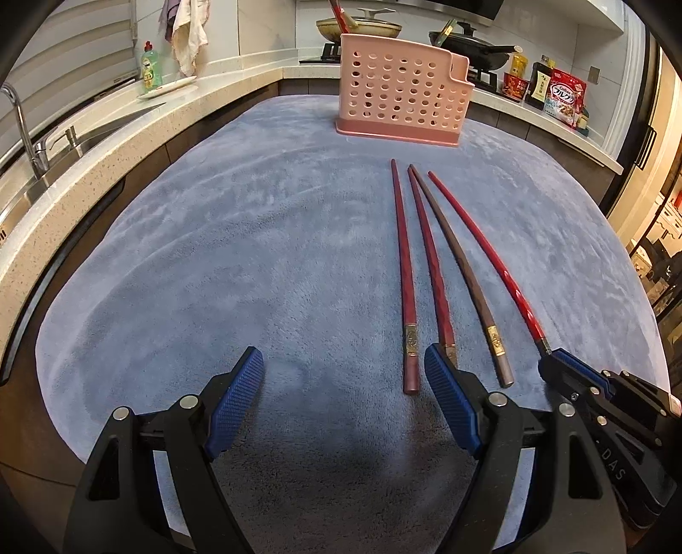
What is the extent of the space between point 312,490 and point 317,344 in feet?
0.25

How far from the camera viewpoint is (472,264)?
0.18 meters

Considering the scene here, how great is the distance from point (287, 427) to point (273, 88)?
2.595ft

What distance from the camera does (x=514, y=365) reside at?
0.13m

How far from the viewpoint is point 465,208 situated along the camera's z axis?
227mm

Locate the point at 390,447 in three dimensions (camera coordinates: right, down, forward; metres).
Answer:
(0.023, 0.082, 0.105)

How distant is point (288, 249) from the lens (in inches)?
6.98

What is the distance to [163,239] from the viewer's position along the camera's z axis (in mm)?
178

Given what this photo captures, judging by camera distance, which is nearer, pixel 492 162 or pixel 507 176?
pixel 507 176

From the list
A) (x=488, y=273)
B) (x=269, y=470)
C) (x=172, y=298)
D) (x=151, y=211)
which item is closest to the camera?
(x=269, y=470)

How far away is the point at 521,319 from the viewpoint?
152 millimetres

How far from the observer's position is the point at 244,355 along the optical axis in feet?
0.36

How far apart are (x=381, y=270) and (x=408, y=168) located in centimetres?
15.1

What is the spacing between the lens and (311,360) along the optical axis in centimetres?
13.1

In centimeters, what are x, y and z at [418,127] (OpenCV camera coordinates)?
(10.5, -20.5, 30.9)

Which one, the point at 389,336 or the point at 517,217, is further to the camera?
the point at 517,217

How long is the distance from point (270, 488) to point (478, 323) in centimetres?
15.1
